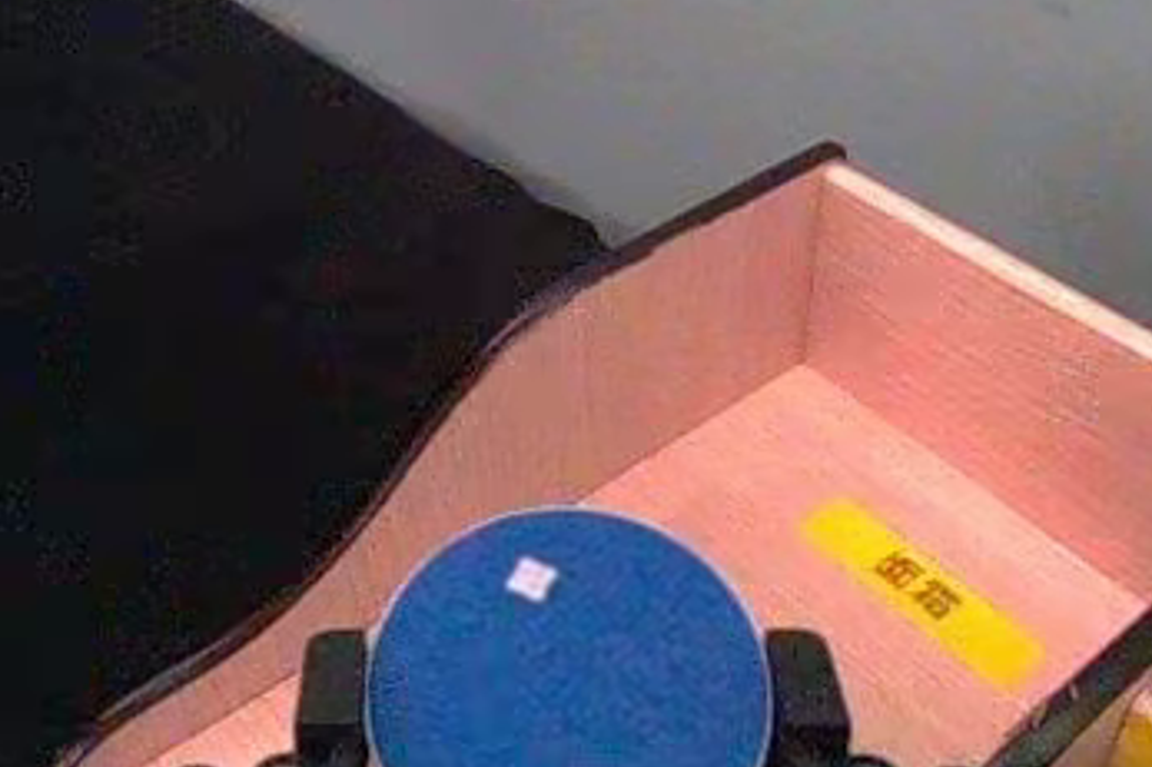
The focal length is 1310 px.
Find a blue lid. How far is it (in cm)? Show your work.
Pixel: (572, 702)
Opposite edges: (366, 700), (768, 700)
Apparent size = 768 - 366 = 402 px
Actual size ≈ 4.6 cm
Depth = focal length × actual size / apparent size = 1310 × 4.6 / 402 = 15.0 cm
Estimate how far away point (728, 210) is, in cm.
25.7
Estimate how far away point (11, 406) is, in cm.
43.2
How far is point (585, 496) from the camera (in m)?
0.273
